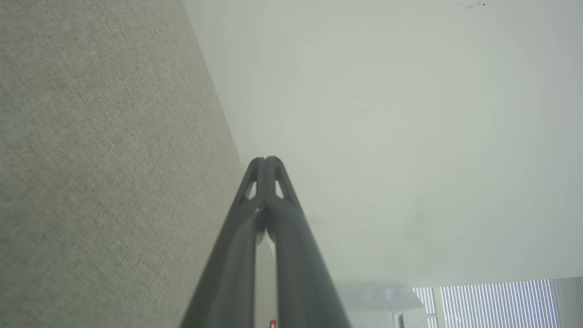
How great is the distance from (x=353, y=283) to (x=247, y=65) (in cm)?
97.9

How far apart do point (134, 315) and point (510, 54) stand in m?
0.78

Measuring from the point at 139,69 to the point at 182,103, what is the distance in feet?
0.23

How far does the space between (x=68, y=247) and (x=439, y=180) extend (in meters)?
0.86

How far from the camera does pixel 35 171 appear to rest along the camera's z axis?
0.410 ft

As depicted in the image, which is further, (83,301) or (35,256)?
(83,301)

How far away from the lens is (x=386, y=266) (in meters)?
1.06

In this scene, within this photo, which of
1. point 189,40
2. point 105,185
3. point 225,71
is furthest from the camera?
point 225,71

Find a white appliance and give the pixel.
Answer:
(392, 313)

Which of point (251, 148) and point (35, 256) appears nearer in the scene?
point (35, 256)

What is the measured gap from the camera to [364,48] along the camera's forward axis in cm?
56.4

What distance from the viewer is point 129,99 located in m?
0.20

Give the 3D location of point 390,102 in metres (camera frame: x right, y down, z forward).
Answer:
(0.243, -0.154, 0.645)

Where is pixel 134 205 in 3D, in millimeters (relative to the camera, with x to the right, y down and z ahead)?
(-120, 32, 193)

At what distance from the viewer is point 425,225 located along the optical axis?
2.972 feet

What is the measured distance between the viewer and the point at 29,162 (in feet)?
0.40

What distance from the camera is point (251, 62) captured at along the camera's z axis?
581 mm

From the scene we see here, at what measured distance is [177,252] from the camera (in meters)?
0.24
